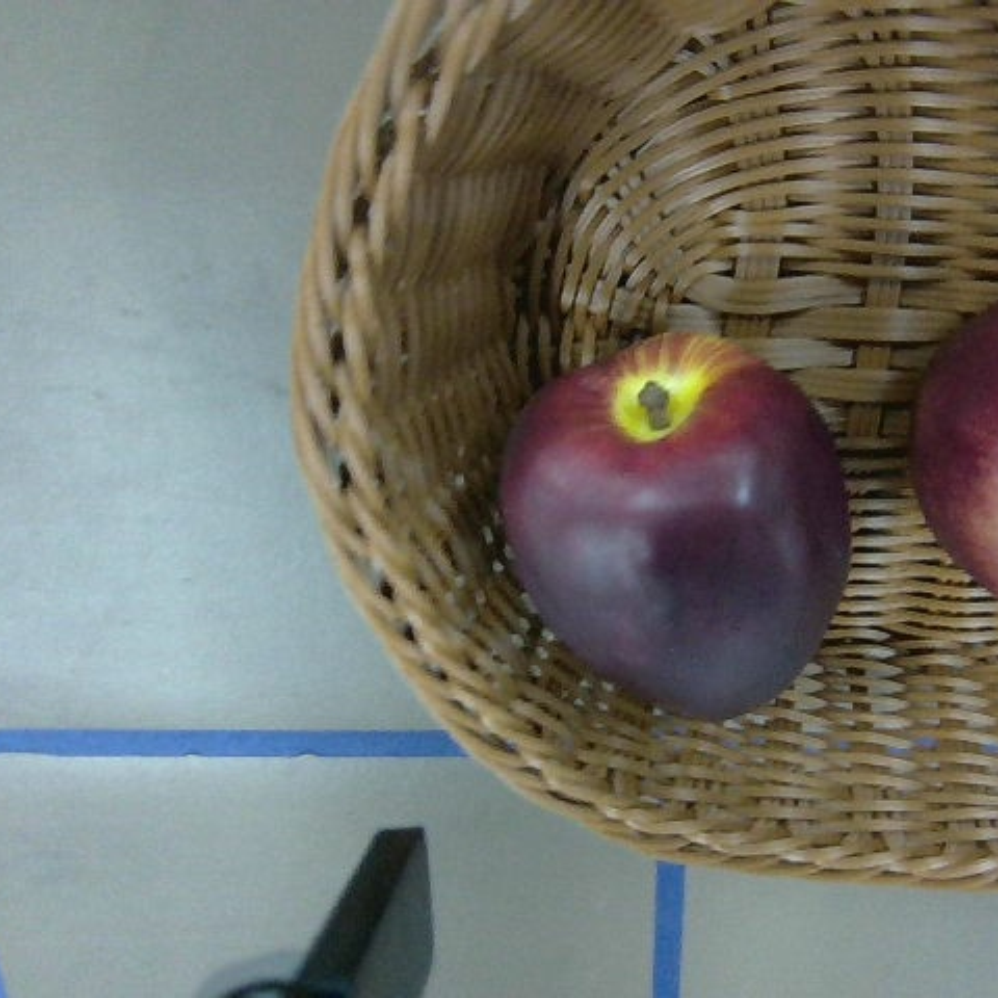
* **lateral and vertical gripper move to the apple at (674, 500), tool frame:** 0.6 centimetres to the left, then 5.5 centimetres up
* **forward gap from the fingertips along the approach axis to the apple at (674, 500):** 3.4 centimetres
